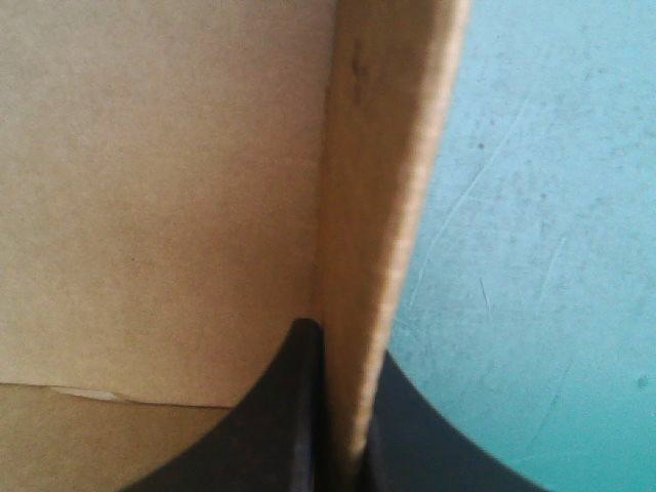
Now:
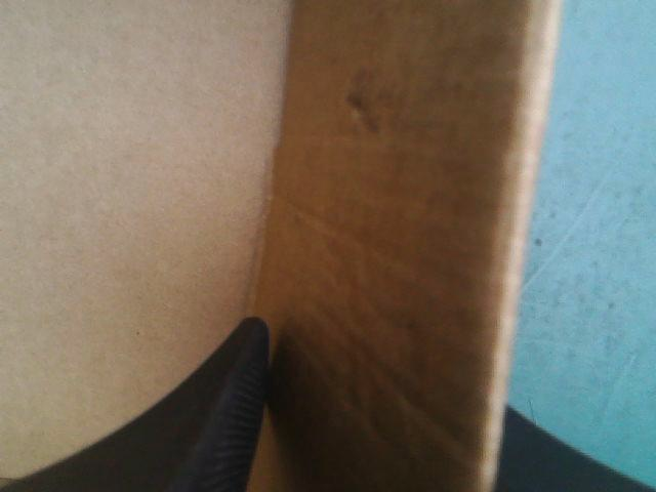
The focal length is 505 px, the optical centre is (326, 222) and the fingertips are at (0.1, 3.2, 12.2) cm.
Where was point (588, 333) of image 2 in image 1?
[526, 221]
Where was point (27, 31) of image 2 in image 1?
out of view
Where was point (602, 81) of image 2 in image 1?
[527, 8]
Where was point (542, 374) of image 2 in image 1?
[490, 258]
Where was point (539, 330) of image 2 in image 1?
[485, 221]
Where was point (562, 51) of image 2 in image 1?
out of view
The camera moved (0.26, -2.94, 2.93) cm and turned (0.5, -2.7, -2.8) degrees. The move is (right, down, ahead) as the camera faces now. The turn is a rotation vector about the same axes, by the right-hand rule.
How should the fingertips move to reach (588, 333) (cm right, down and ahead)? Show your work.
Same point in image 1: (526, 221)
Lens distortion: small
Corrected for the turn = (526, 221) rotated by (-0.5, 2.7, 2.8) degrees = (554, 236)
Disparity in y = 236 - 333 = -97 px
Pixels from centre = 236 - 222 = 14 px
Depth = (focal length * move down - pixels from centre * move ahead) / disparity = (505 * (-2.94) - 14 * 2.93) / (-97) = (-1484.7 - 41.02) / (-97) = -1525.72 / (-97) = 15.7 cm
Right of the camera = (x - centre x) * depth / focal length = (588 - 326) * 15.7 / 505 = 8.1 cm
Down from the camera = (y - centre y) * depth / focal length = (333 - 222) * 15.7 / 505 = 3.5 cm
Offset = (right, down, depth) - fingertips = (8.1, 3.5, 15.7) - (0.1, 3.2, 12.2) = (8.0, 0.3, 3.5) cm
Between the fingers? no
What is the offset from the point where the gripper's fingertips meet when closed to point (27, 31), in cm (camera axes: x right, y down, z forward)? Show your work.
Same point in image 1: out of view, so can't triangulate
Estimated depth ≈ 14.5 cm
Right of the camera = (x - centre x) * depth / focal length = (27 - 326) * 14.5 / 505 = -8.6 cm
Down from the camera = (y - centre y) * depth / focal length = (31 - 222) * 14.5 / 505 = -5.5 cm
Offset = (right, down, depth) - fingertips = (-8.6, -5.5, 14.5) - (0.1, 3.2, 12.2) = (-8.7, -8.7, 2.3) cm
Between the fingers? no
